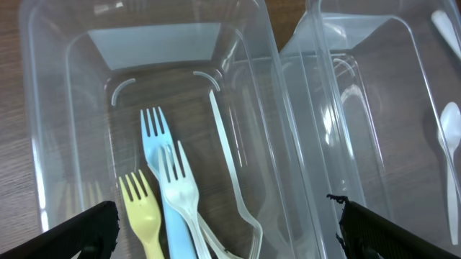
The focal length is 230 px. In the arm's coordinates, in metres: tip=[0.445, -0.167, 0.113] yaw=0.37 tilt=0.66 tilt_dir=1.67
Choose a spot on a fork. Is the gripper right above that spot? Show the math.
Fork: pixel (142, 211)
Spot straight below the gripper: (201, 189)
Offset right in the picture ~ -0.047 m
Offset up in the picture ~ -0.017 m
Picture right, in the arm's axes = (cos(yaw), sin(yaw)) = (cos(0.37), sin(0.37)) = (0.932, 0.362)
Picture up, in the arm's axes = (-sin(yaw), cos(yaw)) = (-0.362, 0.932)
Move = offset right * picture right + offset up * picture up = -0.047 * (0.932, 0.362) + (-0.017) * (-0.362, 0.932) = (-0.038, -0.033) m
Goal = tip + move = (0.445, -0.167) + (-0.038, -0.033) = (0.407, -0.200) m
Distance to move = sqrt((-0.038)**2 + (-0.033)**2) = 0.050 m
Lined up (within 0.02 m)? 0.050 >= 0.02, so no
